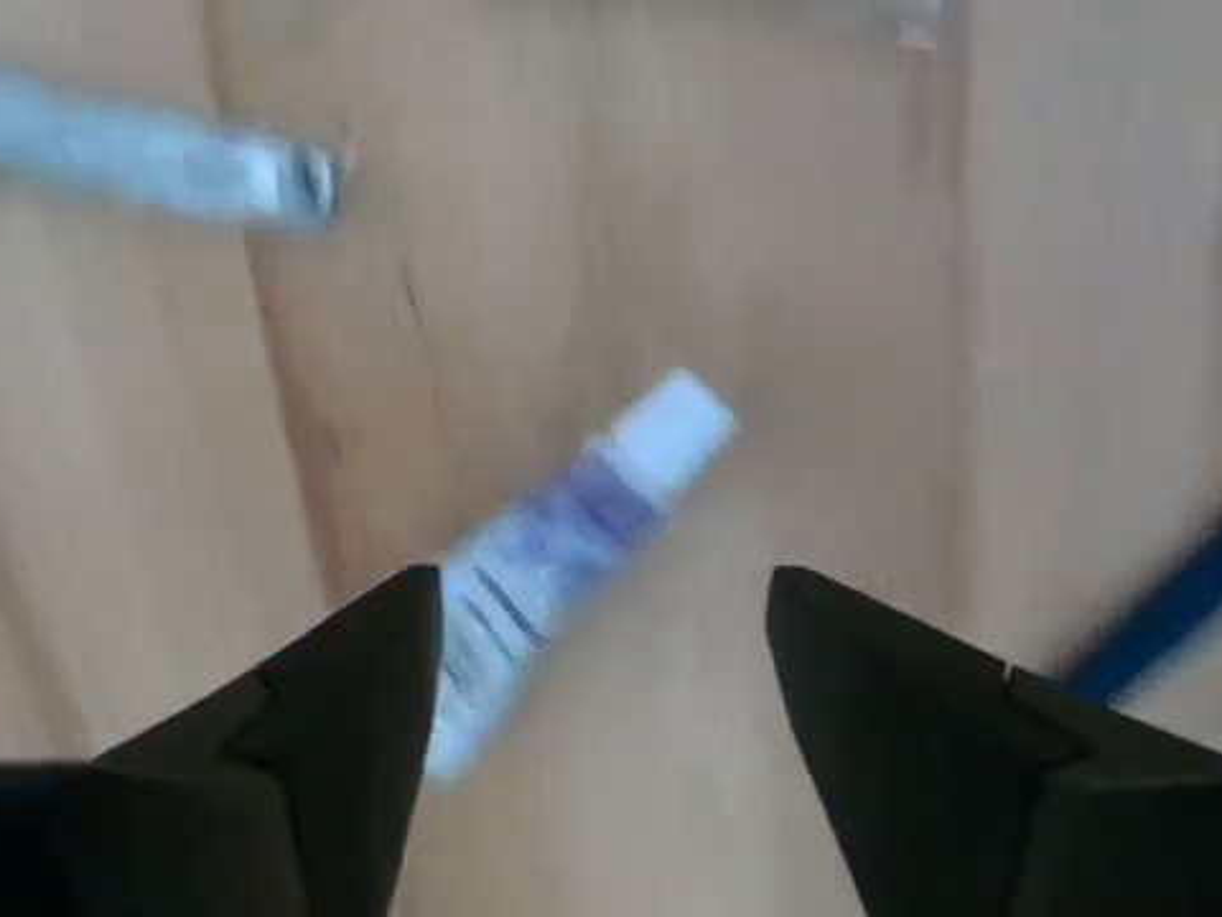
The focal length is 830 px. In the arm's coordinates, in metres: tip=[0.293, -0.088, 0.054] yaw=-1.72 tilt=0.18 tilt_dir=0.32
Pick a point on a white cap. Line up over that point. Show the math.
White cap: pixel (673, 429)
Spot straight below the gripper: (611, 513)
Gap right in the picture ≈ 0.012 m
Gap up in the picture ≈ 0.015 m
Picture right, in the arm's axes = (cos(yaw), sin(yaw)) = (cos(-1.72), sin(-1.72)) = (-0.149, -0.989)
Picture up, in the arm's axes = (-sin(yaw), cos(yaw)) = (0.989, -0.149)
Move = gap right × picture right + gap up × picture up = 0.012 × (-0.149, -0.989) + 0.015 × (0.989, -0.149) = (0.013, -0.014) m
Target = tip + move = (0.293, -0.088) + (0.013, -0.014) = (0.306, -0.102) m
Length of the move = √(0.013² + (-0.014)²) = 0.019 m
Lined up to begin with (within 0.02 m)? 0.019 < 0.02, so yes
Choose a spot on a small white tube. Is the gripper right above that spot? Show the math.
Small white tube: pixel (533, 564)
Spot straight below the gripper: (611, 513)
Gap right in the picture ≈ -0.016 m
Gap up in the picture ≈ -0.009 m
Picture right, in the arm's axes = (cos(yaw), sin(yaw)) = (cos(-1.72), sin(-1.72)) = (-0.149, -0.989)
Picture up, in the arm's axes = (-sin(yaw), cos(yaw)) = (0.989, -0.149)
Move = gap right × picture right + gap up × picture up = -0.016 × (-0.149, -0.989) + (-0.009) × (0.989, -0.149) = (-0.007, 0.017) m
Target = tip + move = (0.293, -0.088) + (-0.007, 0.017) = (0.286, -0.071) m
Length of the move = √((-0.007)² + 0.017²) = 0.018 m
Lined up (within 0.02 m)? 0.018 < 0.02, so yes
